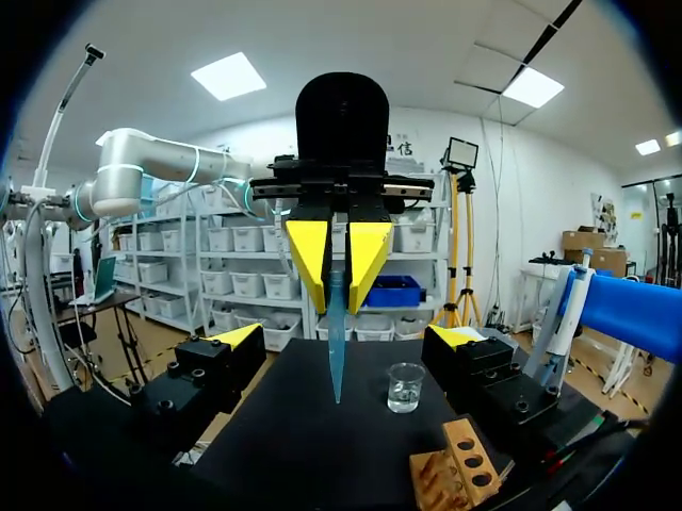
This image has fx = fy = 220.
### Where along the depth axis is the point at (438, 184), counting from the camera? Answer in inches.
about 66.9 inches

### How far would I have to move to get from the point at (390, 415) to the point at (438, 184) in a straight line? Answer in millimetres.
about 1751 millimetres

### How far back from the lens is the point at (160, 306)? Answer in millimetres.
about 2069 millimetres

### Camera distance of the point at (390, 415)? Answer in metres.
about 0.317 metres

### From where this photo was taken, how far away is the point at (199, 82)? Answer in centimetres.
about 136.9 centimetres

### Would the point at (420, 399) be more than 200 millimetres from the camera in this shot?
yes

